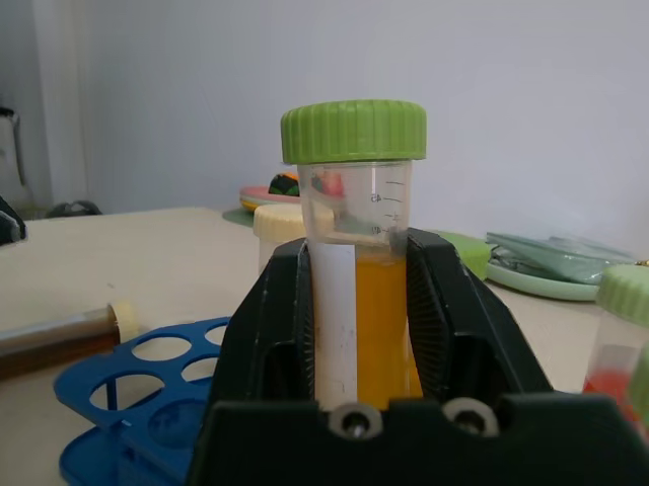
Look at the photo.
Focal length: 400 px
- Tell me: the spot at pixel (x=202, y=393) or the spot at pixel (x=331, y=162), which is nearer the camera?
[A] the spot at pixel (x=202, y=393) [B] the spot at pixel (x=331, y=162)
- [B] the spot at pixel (x=331, y=162)
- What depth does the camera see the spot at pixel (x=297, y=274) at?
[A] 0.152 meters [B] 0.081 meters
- [B] 0.081 meters
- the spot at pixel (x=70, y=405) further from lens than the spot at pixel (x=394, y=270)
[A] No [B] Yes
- [B] Yes
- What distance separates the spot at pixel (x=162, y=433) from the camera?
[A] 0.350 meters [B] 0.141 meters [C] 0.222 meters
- [B] 0.141 meters
